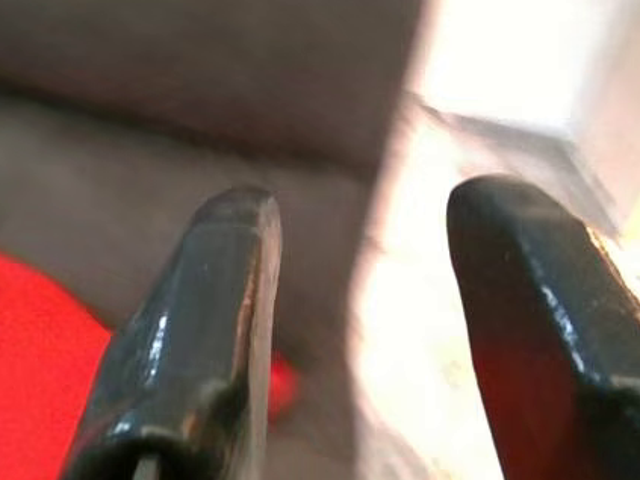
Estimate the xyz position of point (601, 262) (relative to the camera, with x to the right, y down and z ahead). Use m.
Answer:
(0.031, 0.002, 0.069)

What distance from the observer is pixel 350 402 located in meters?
0.54

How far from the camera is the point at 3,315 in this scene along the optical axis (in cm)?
44.3

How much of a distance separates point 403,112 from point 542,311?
438 millimetres

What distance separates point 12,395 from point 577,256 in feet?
1.38

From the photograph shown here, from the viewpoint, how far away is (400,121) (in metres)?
0.49

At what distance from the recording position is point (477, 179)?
0.09 meters

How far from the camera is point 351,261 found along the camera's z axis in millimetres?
505

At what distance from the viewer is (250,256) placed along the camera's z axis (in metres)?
0.07

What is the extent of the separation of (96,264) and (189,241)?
428 millimetres

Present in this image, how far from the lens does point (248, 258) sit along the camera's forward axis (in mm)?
68

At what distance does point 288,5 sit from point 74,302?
0.905 ft

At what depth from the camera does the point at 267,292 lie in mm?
71

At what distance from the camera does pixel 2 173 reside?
18.37 inches

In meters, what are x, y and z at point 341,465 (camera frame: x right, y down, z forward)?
(0.016, 0.176, 0.483)

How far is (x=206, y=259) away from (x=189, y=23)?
1.306 feet

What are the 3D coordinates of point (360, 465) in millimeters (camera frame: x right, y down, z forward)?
(33, 184, 505)
